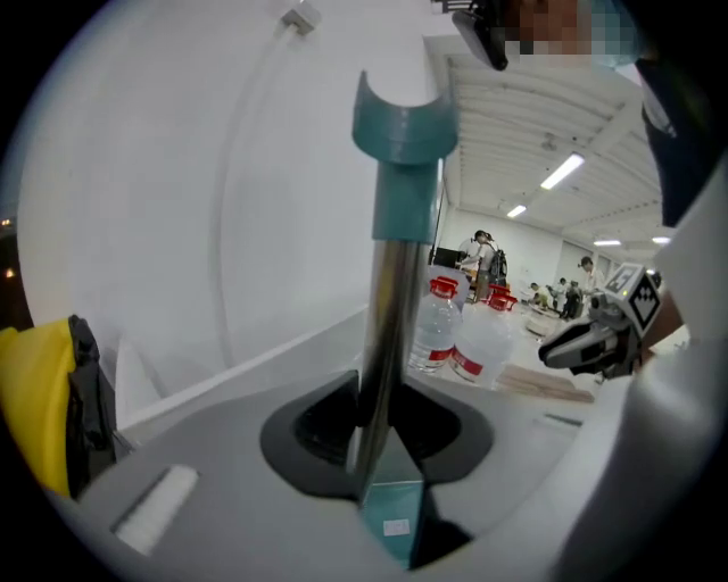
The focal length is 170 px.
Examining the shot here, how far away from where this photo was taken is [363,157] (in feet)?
1.72

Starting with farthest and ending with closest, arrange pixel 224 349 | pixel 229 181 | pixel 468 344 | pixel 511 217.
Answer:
pixel 511 217 > pixel 468 344 > pixel 224 349 > pixel 229 181

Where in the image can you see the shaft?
[387, 331]

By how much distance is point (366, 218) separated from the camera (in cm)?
66.7

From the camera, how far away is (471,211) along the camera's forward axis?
16.320ft

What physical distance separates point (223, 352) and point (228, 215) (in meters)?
0.28

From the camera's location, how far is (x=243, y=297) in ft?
1.04

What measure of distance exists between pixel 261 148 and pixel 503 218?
665.1cm

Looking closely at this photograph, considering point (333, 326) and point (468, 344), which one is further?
point (468, 344)

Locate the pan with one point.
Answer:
[391,517]

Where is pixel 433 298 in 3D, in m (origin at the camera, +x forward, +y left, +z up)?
(0.730, -0.293, -0.043)

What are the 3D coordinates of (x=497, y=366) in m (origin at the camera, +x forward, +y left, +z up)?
(0.605, -0.566, -0.341)

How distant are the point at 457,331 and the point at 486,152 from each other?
3.32m

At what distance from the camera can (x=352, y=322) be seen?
1.192 ft

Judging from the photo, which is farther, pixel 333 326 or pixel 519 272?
pixel 519 272

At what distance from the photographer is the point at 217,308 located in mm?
269

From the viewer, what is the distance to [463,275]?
141.8 cm

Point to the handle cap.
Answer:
(404, 136)

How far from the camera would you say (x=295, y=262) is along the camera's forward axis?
0.42m

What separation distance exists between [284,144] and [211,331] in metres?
0.41
